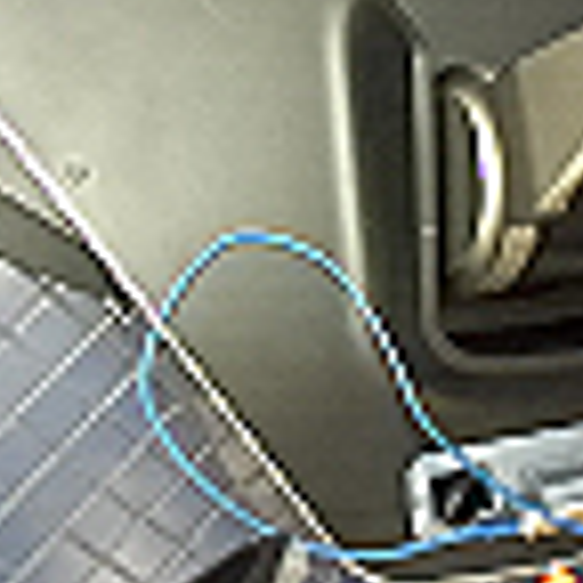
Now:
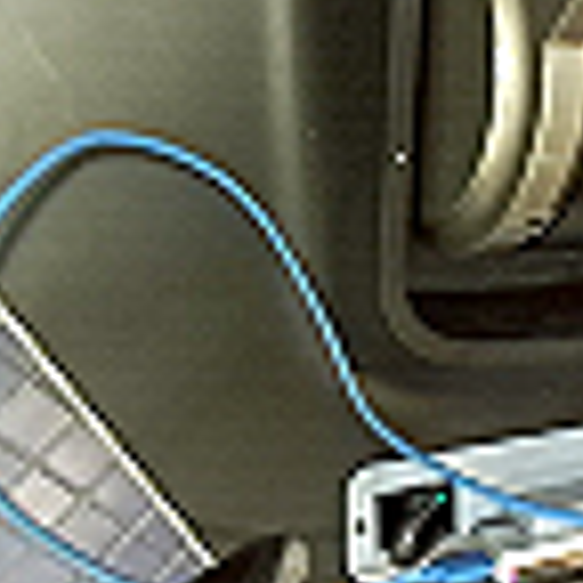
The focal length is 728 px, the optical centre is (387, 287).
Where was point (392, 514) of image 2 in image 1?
[440, 492]
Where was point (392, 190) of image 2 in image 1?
[426, 255]
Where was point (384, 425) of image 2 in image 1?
[432, 422]
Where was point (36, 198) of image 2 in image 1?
[199, 274]
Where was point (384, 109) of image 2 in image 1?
[414, 202]
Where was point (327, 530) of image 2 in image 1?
[396, 502]
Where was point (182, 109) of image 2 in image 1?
[286, 212]
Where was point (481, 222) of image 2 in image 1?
[484, 268]
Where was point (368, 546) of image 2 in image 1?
[425, 513]
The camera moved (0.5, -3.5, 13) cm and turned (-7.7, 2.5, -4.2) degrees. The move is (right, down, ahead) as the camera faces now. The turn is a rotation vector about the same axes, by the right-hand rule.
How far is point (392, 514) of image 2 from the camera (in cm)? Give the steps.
Match in image 1: (440, 492)
Lens distortion: small
With the camera's turn undone = (440, 492) rotated by (7.7, -2.5, 4.2) degrees = (396, 392)
Parallax in y = 392 - 514 = -122 px
Pixels from centre = 392 - 287 = 105 px
Depth = (focal length * move down - pixels from centre * move ahead) / parallax = (728 * (-3.5) - 105 * 13) / (-122) = (-2548 - 1365) / (-122) = -3913 / (-122) = 32.1 cm
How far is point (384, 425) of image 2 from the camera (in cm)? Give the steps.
Match in image 1: (432, 422)
Lens distortion: small
With the camera's turn undone = (432, 422) rotated by (7.7, -2.5, 4.2) degrees = (393, 324)
Parallax in y = 324 - 425 = -101 px
Pixels from centre = 324 - 287 = 37 px
Depth = (focal length * move down - pixels from centre * move ahead) / parallax = (728 * (-3.5) - 37 * 13) / (-101) = (-2548 - 481) / (-101) = -3029 / (-101) = 30.0 cm
